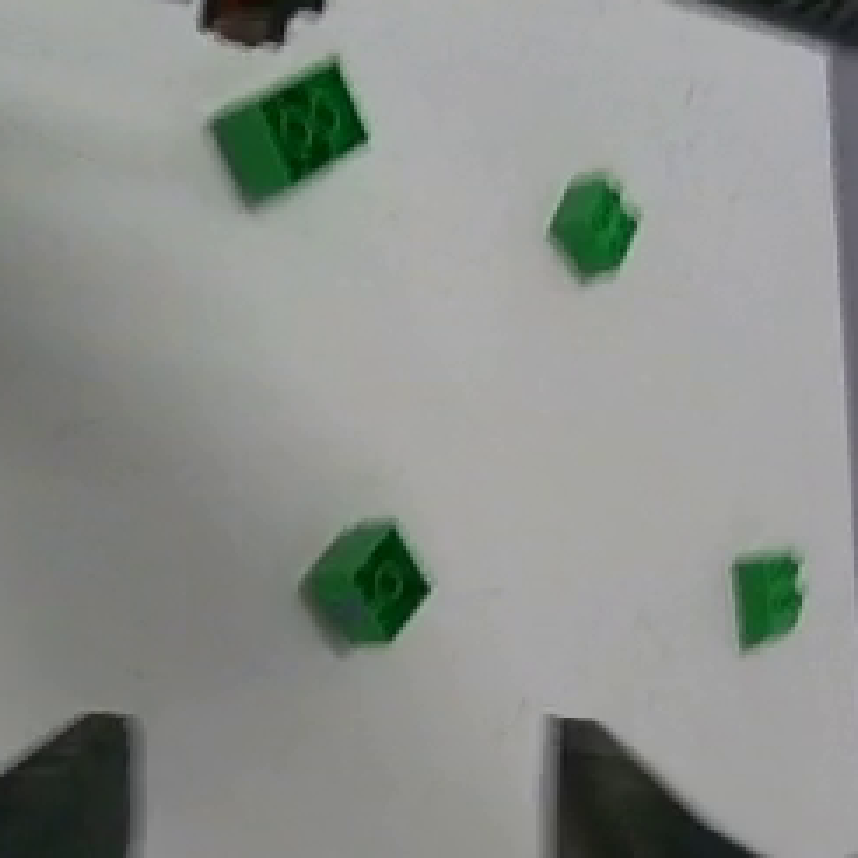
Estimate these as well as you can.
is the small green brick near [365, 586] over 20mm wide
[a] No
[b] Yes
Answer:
[b] Yes
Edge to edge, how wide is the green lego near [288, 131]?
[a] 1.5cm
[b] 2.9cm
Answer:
[b] 2.9cm
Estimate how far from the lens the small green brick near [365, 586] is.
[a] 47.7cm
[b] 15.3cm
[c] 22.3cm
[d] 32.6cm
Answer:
[a] 47.7cm
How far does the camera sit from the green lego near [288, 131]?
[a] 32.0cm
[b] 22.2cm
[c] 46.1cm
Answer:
[c] 46.1cm
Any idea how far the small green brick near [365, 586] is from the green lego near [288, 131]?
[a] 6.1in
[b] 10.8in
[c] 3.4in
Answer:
[a] 6.1in
